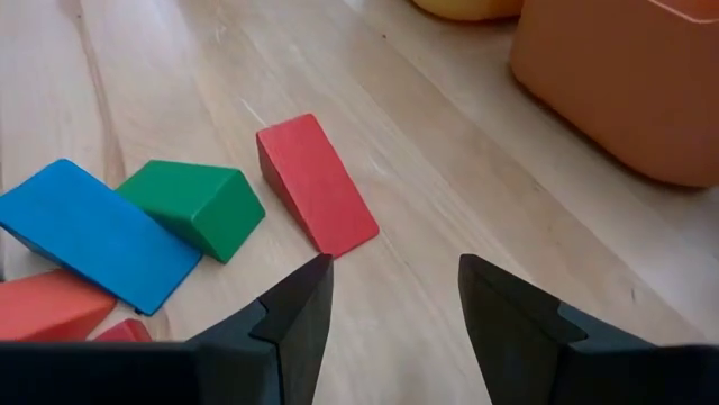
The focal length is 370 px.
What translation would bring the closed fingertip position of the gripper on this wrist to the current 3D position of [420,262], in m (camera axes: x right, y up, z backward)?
(0.014, -0.007, -0.049)

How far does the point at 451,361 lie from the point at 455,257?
45mm

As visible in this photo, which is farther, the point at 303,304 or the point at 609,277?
the point at 609,277

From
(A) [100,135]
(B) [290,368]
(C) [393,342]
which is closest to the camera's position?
(B) [290,368]

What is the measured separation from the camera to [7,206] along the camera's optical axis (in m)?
0.122

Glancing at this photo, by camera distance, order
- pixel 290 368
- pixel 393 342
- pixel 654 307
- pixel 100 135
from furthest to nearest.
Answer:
pixel 100 135 → pixel 654 307 → pixel 393 342 → pixel 290 368

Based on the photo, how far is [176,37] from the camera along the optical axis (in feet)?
0.804

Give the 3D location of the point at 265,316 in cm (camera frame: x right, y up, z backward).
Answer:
(-1.8, -2.1, -6.7)

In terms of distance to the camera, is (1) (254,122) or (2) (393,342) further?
(1) (254,122)

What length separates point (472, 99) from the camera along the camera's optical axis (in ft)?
0.778

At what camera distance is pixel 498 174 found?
0.645 feet

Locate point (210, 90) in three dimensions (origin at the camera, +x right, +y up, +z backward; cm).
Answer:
(-8.9, 6.7, -21.4)

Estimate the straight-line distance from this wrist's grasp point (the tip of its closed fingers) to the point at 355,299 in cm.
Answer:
4.2

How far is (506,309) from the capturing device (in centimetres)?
7.6

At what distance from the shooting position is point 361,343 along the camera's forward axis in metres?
0.134

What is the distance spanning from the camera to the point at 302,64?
24.1cm

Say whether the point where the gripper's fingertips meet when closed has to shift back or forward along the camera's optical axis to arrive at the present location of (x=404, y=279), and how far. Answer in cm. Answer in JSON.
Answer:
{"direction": "forward", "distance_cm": 4.3}

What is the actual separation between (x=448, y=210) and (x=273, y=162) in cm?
8.5

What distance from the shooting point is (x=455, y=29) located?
0.964ft

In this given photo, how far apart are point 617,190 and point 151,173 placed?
23.6cm

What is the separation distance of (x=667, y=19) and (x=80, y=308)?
0.258 m

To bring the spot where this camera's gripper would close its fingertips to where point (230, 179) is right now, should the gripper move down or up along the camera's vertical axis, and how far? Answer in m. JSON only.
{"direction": "up", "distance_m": 0.028}

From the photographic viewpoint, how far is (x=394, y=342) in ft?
0.443

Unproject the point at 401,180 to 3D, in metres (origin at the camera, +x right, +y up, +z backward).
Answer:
(0.020, 0.012, -0.186)

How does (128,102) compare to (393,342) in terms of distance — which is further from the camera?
(128,102)

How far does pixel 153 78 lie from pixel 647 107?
0.883 ft

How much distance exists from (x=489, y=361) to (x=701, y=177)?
0.586 feet
